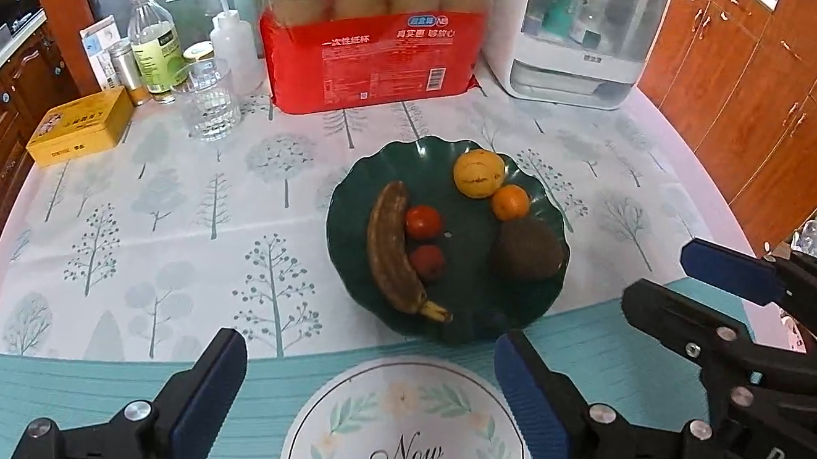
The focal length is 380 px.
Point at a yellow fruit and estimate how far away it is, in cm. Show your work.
Location: (478, 174)
Endpoints: (453, 167), (504, 181)
Apparent size = sqrt((504 - 453)**2 + (181 - 167)**2) = 53 px
True size ~ 5.5 cm
Depth = focal length * true size / apparent size = 380 * 5.5 / 53 = 39.4 cm
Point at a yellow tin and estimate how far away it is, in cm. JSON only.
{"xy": [81, 124], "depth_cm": 42.6}
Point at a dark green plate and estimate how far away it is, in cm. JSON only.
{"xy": [350, 213], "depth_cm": 36.5}
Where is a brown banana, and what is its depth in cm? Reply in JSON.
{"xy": [391, 250], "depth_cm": 32.5}
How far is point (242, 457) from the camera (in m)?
0.26
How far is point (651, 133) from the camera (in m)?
0.49
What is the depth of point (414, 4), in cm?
37.3
